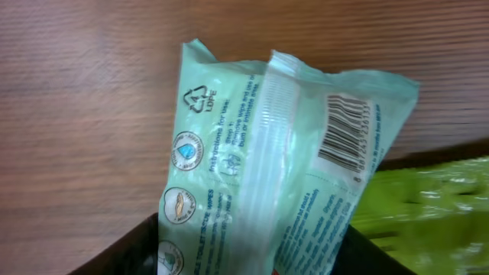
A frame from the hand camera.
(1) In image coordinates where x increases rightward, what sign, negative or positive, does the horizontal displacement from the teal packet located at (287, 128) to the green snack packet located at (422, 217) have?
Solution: positive
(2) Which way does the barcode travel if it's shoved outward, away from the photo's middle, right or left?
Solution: right
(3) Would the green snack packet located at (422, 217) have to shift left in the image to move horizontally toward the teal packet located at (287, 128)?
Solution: yes
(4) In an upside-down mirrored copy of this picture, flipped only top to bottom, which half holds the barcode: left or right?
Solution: right
